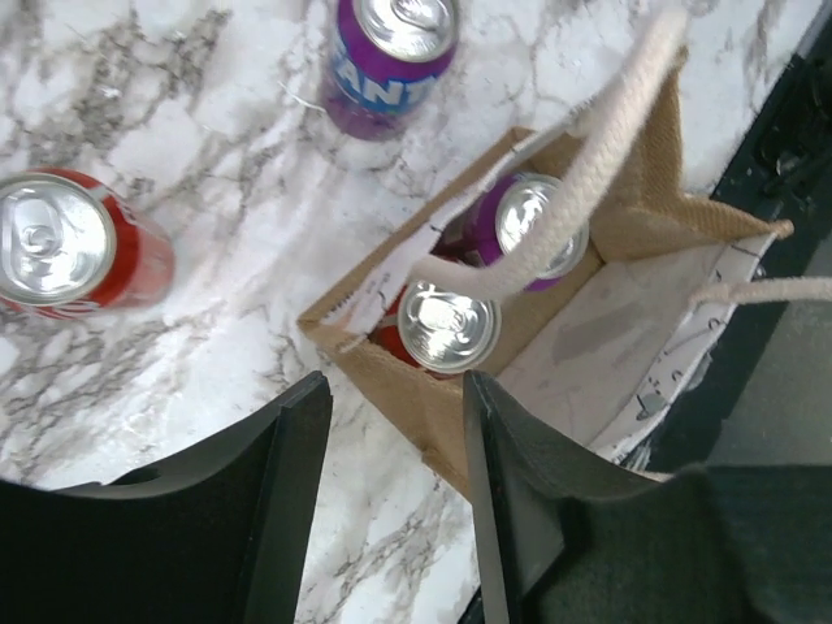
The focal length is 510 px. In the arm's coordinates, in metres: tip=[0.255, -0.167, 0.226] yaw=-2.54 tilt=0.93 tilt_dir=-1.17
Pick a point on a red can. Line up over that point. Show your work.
Red can: pixel (449, 325)
Going straight down, the gripper lands at: (330, 354)
Error right in the image ≈ 0.048 m
Error up in the image ≈ 0.018 m
Image right, in the arm's axes = (cos(yaw), sin(yaw)) = (cos(-2.54), sin(-2.54)) = (-0.824, -0.566)
Image up, in the arm's axes = (-sin(yaw), cos(yaw)) = (0.566, -0.824)
Move = error right × image right + error up × image up = 0.048 × (-0.824, -0.566) + 0.018 × (0.566, -0.824) = (-0.029, -0.042) m
New position = tip + move = (0.255, -0.167) + (-0.029, -0.042) = (0.226, -0.209) m
Length of the move = √((-0.029)² + (-0.042)²) = 0.051 m
Lined up before the move (within 0.02 m)? 0.051 ≥ 0.02, so no
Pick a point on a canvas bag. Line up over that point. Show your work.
Canvas bag: pixel (657, 182)
Going straight down, the gripper lands at: (330, 354)
Error right in the image ≈ 0.152 m
Error up in the image ≈ 0.090 m
Image right, in the arm's axes = (cos(yaw), sin(yaw)) = (cos(-2.54), sin(-2.54)) = (-0.824, -0.566)
Image up, in the arm's axes = (-sin(yaw), cos(yaw)) = (0.566, -0.824)
Move = error right × image right + error up × image up = 0.152 × (-0.824, -0.566) + 0.090 × (0.566, -0.824) = (-0.074, -0.160) m
New position = tip + move = (0.255, -0.167) + (-0.074, -0.160) = (0.181, -0.327) m
Length of the move = √((-0.074)² + (-0.160)²) = 0.176 m
Lined up before the move (within 0.02 m)? 0.176 ≥ 0.02, so no
